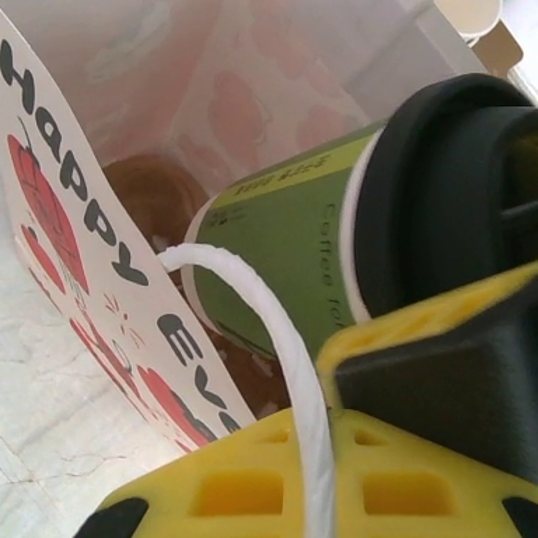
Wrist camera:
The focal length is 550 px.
the black lid at (478, 184) axial distance ahead of gripper: 3.2 cm
the black lid at (478, 184) lateral displacement from the gripper axis: right by 3.0 cm
up/down move to align with the black lid at (478, 184) (tool frame): up by 3.4 cm
